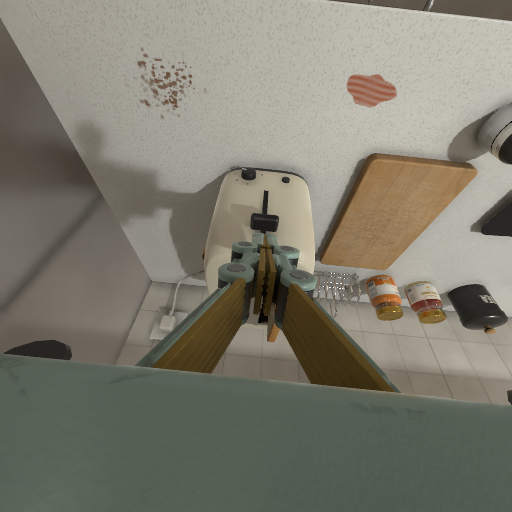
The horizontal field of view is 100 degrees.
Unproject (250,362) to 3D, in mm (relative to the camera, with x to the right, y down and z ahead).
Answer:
(-15, 285, 570)

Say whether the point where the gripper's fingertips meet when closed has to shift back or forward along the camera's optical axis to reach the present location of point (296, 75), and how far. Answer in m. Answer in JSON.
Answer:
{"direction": "forward", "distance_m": 0.071}

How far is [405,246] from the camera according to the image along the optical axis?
46.2 cm

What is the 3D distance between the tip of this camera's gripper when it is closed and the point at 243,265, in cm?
7.3

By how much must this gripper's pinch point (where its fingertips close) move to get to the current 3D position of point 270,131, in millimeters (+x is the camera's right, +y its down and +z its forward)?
(15, -189, 124)

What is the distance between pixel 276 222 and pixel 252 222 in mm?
28

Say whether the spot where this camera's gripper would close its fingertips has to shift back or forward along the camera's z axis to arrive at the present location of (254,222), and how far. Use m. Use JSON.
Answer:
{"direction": "forward", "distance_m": 0.052}

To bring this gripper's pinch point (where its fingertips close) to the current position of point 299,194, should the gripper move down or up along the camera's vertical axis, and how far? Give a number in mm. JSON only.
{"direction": "up", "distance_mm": 95}

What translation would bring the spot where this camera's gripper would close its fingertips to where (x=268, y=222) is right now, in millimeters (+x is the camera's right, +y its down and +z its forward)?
(8, -39, 51)

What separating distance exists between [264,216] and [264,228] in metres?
0.016

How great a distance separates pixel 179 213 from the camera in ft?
1.527

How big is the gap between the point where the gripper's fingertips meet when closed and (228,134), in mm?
236

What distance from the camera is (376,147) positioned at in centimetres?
33.1

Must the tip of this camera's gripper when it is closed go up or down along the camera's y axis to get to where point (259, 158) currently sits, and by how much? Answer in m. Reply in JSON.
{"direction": "up", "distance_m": 0.163}

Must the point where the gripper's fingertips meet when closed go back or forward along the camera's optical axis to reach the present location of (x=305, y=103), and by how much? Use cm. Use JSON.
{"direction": "forward", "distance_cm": 9.4}

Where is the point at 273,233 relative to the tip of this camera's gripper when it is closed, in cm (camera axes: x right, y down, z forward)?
(1.6, -2.9, 7.4)

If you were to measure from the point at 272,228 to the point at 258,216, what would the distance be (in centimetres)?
2.3

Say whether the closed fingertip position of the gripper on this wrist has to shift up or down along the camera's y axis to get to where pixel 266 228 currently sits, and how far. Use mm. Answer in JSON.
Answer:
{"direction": "up", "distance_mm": 33}

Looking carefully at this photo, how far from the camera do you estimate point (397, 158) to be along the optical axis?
328mm

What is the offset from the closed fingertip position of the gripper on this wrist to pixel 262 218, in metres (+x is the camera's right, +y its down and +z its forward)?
(0.001, -0.044, 0.048)
